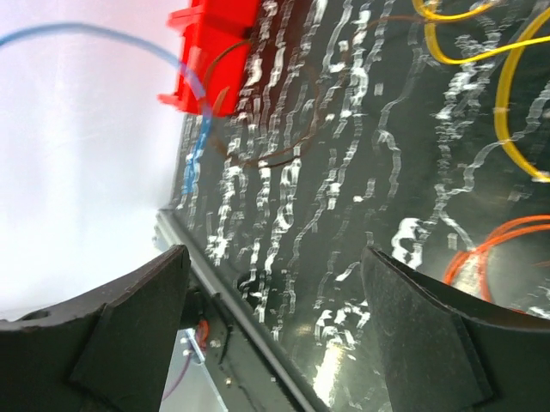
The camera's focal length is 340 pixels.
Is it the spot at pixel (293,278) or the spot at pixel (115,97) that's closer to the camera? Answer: spot at pixel (293,278)
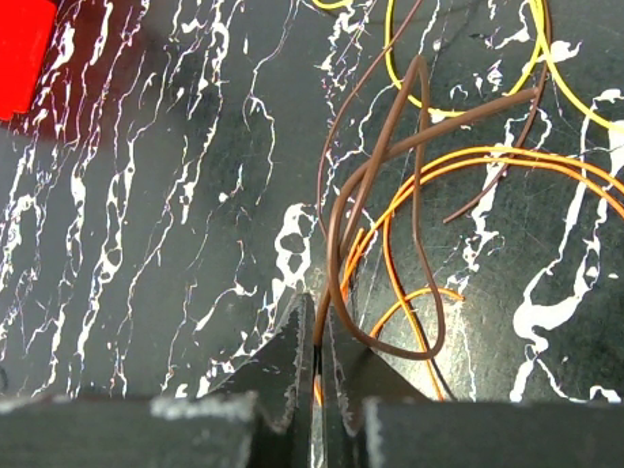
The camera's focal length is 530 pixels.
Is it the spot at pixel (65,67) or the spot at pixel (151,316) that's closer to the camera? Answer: spot at pixel (151,316)
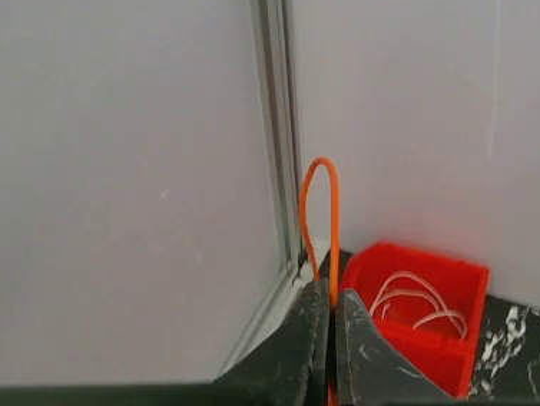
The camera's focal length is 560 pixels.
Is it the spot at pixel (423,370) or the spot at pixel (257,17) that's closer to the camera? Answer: spot at pixel (423,370)
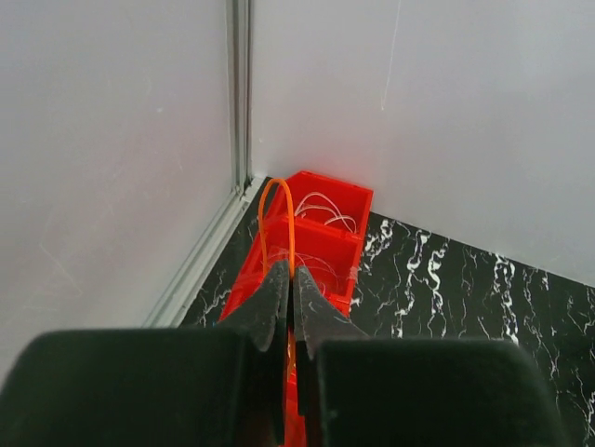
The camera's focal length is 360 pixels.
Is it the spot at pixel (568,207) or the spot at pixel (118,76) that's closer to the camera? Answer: spot at pixel (118,76)
